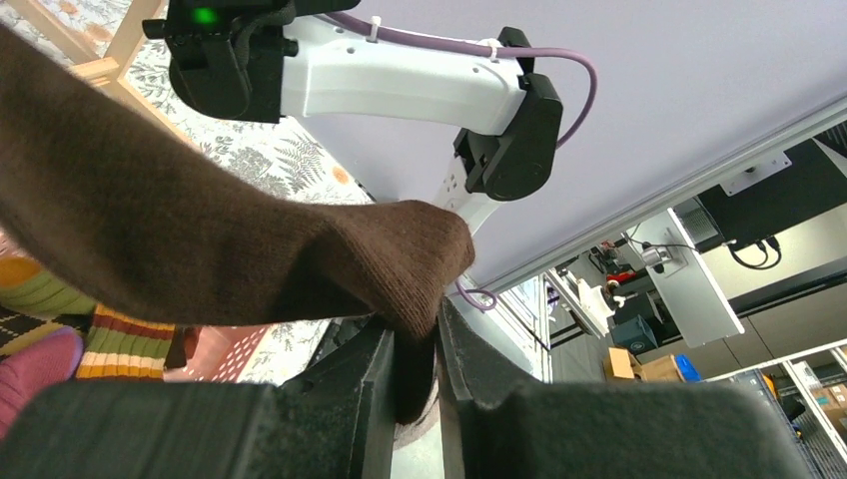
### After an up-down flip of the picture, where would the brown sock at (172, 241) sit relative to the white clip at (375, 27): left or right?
left

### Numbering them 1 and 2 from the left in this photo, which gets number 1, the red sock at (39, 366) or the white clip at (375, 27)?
the red sock

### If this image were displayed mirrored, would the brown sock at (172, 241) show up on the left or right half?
right

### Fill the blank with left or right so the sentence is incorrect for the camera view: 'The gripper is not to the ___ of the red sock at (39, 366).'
right

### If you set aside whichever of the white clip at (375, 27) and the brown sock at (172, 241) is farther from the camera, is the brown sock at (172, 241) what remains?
yes

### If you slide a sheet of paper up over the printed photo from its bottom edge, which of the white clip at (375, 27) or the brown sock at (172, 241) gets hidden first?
the brown sock

